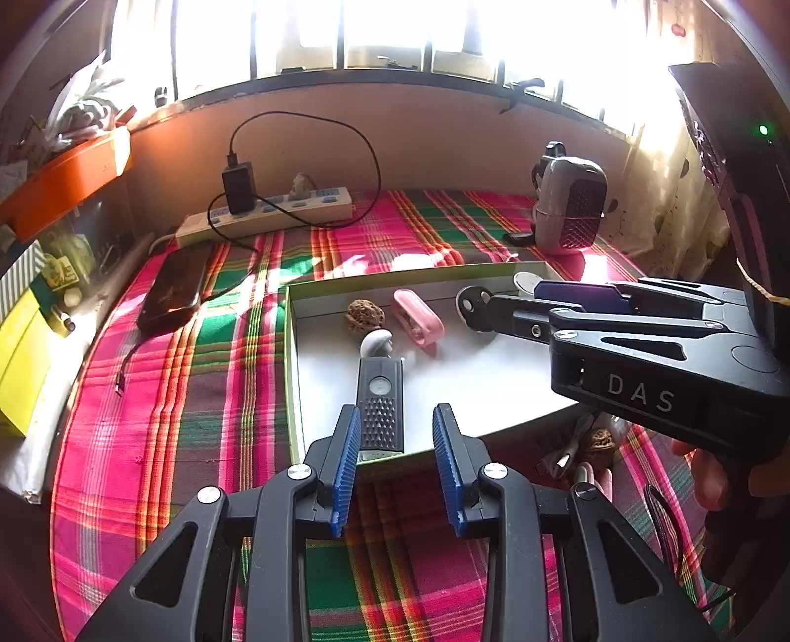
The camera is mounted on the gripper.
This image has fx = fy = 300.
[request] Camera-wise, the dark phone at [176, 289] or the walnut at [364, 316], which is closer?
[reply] The walnut.
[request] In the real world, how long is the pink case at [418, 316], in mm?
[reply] 48mm.
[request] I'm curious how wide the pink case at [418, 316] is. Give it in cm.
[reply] 2.5cm.
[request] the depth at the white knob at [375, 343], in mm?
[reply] 201mm.
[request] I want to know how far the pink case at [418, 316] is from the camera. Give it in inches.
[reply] 8.7in.
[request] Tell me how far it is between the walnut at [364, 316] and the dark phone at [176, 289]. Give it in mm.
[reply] 215mm.
